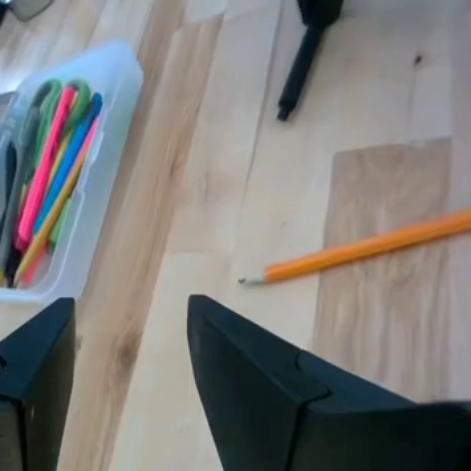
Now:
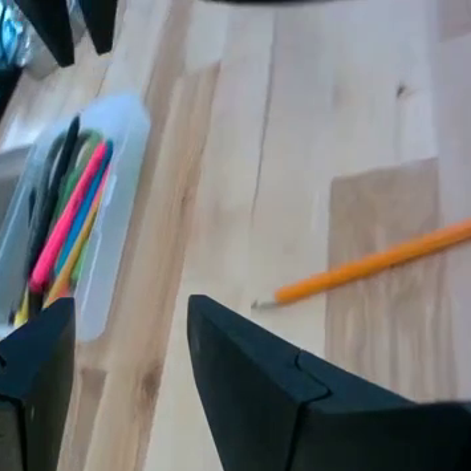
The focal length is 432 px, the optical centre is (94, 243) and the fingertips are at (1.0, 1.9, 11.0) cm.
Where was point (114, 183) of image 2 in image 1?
[101, 141]
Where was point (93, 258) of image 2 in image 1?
[74, 220]
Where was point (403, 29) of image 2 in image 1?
out of view
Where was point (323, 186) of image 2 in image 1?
[325, 161]
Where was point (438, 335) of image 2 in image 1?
[433, 325]
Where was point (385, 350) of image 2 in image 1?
[377, 338]
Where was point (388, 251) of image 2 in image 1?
[389, 236]
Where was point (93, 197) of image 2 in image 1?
[77, 152]
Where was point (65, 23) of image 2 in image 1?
out of view
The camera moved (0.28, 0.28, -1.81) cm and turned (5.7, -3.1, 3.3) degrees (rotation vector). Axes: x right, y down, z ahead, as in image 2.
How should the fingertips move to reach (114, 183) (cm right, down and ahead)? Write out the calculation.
Same point in image 1: (101, 141)
Lens distortion: small
Corrected for the turn = (101, 141) rotated by (-5.7, 3.1, -3.3) degrees = (120, 184)
Shift in x = 120 - 114 = 6 px, too small to triangulate
Depth by eye ≈ 31.1 cm
Right of the camera = (x - centre x) · depth / focal length = (114 - 94) · 31.1 / 432 = 1.4 cm
Down from the camera = (y - centre y) · depth / focal length = (183 - 243) · 31.1 / 432 = -4.3 cm
From the fingertips = (right, down, depth) - fingertips = (1.4, -4.3, 31.1) - (1.0, 1.9, 11.0) = (0.4, -6.2, 20.1) cm
Between the fingers? no
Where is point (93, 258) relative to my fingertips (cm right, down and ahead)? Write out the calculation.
Same point in image 1: (74, 220)
Lens distortion: small
Corrected for the turn = (74, 220) rotated by (-5.7, 3.1, -3.3) degrees = (97, 264)
Shift in y = 264 - 258 = 6 px, too small to triangulate
Depth by eye ≈ 29.2 cm
Right of the camera = (x - centre x) · depth / focal length = (93 - 94) · 29.2 / 432 = -0.1 cm
Down from the camera = (y - centre y) · depth / focal length = (258 - 243) · 29.2 / 432 = 1.0 cm
From the fingertips = (right, down, depth) - fingertips = (-0.1, 1.0, 29.2) - (1.0, 1.9, 11.0) = (-1.1, -0.9, 18.2) cm
Between the fingers? no
